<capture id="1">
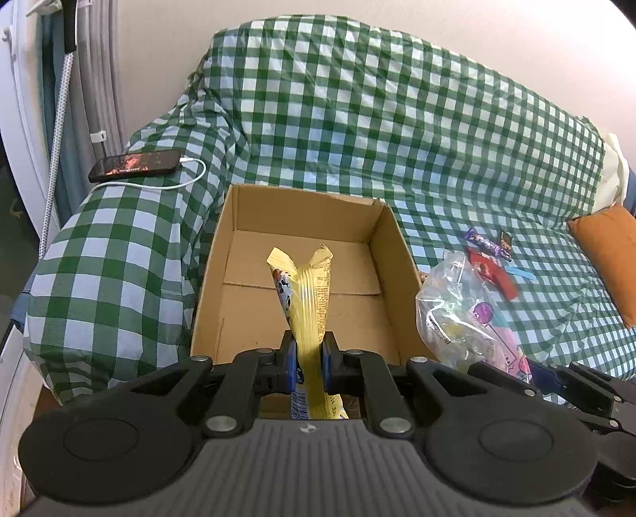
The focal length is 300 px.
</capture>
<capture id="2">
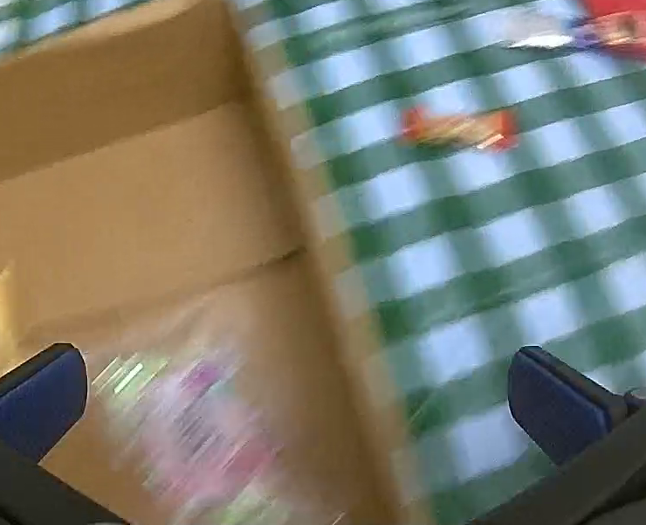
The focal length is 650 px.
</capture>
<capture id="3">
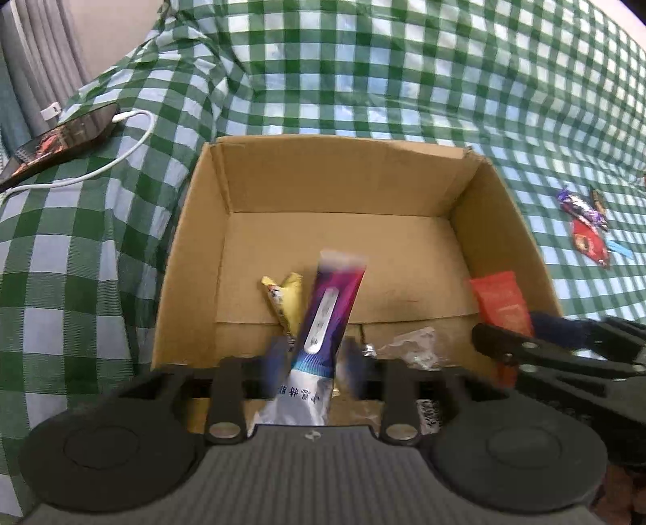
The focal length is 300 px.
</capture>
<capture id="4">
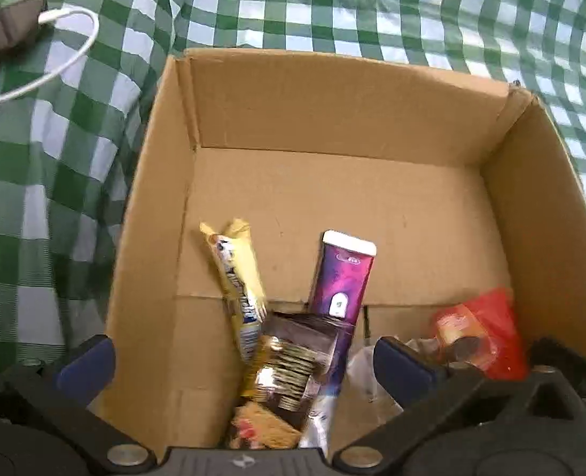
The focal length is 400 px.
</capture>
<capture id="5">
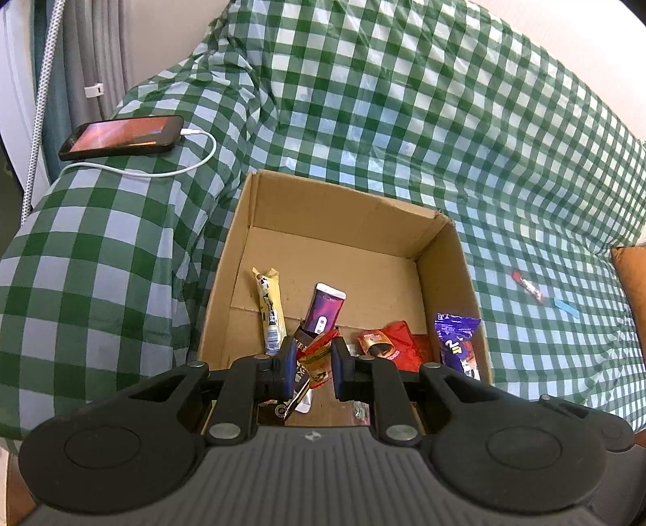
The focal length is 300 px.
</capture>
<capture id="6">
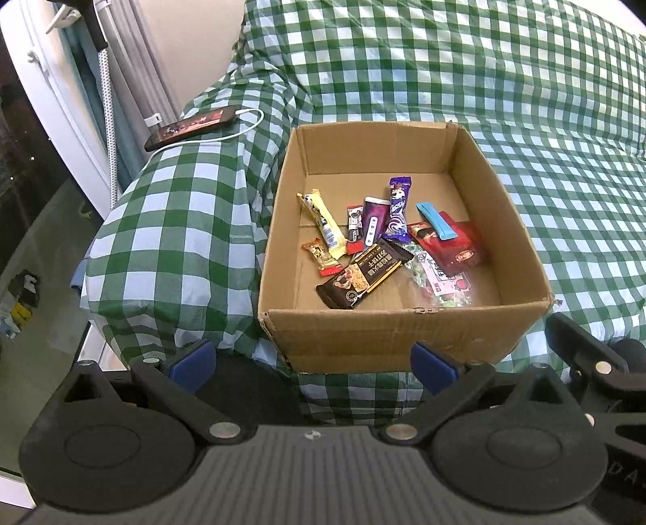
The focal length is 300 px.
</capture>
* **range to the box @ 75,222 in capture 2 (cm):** 41.7
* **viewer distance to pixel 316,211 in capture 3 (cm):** 33.2
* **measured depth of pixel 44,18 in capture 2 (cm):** 55.8
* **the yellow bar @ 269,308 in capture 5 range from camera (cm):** 32.6
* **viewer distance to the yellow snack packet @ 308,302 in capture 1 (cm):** 13.7
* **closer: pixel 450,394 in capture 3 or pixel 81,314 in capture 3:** pixel 450,394 in capture 3
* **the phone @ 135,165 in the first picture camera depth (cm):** 40.2
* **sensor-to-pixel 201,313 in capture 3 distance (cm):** 22.5
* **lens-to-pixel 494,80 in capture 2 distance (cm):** 45.5
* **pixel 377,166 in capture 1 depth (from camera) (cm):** 75.4
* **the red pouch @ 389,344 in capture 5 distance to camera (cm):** 35.1
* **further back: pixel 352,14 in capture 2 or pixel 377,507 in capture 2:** pixel 352,14 in capture 2
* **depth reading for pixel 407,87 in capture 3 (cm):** 45.1
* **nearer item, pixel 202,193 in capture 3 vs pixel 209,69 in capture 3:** pixel 202,193 in capture 3
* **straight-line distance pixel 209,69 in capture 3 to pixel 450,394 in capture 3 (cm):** 48.9
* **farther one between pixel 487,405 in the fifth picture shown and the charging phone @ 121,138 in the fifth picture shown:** charging phone @ 121,138 in the fifth picture shown
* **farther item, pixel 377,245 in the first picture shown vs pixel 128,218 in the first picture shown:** pixel 377,245 in the first picture shown
